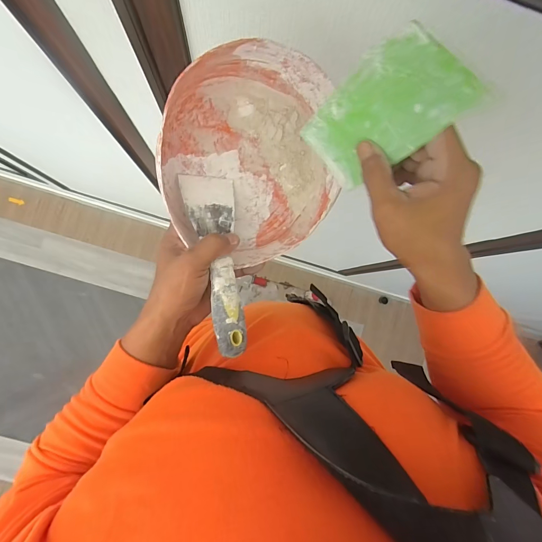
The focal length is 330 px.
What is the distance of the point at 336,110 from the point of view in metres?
0.280

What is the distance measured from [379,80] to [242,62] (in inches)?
5.99

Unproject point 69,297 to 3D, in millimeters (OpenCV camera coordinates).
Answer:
(-1488, 193, 2398)

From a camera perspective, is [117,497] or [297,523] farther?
[117,497]

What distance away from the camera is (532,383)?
1.018 feet

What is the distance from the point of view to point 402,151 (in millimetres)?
261

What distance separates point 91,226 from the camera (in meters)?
2.371

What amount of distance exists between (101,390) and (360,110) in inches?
13.67

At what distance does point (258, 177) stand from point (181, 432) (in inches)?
10.89

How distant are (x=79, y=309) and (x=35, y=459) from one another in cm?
247.4

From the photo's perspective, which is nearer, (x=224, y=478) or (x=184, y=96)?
(x=224, y=478)

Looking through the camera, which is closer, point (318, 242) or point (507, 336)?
point (507, 336)

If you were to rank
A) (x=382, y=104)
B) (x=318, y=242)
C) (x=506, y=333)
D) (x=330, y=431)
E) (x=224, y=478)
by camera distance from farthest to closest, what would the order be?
(x=318, y=242) → (x=506, y=333) → (x=382, y=104) → (x=330, y=431) → (x=224, y=478)

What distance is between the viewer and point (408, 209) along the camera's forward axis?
0.847 ft

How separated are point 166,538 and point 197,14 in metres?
0.532

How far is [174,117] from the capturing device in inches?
12.76

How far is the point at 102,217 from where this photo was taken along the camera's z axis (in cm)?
229.7

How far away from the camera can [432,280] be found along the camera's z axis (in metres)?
0.283

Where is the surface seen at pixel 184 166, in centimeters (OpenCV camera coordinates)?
(-9.0, -11.0, 34.2)

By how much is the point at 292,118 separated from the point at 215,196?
12.9cm

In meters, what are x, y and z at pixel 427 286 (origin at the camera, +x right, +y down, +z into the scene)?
(0.139, 0.014, 0.288)

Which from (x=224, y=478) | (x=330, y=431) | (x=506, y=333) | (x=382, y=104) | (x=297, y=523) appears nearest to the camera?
(x=297, y=523)

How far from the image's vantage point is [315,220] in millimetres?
382
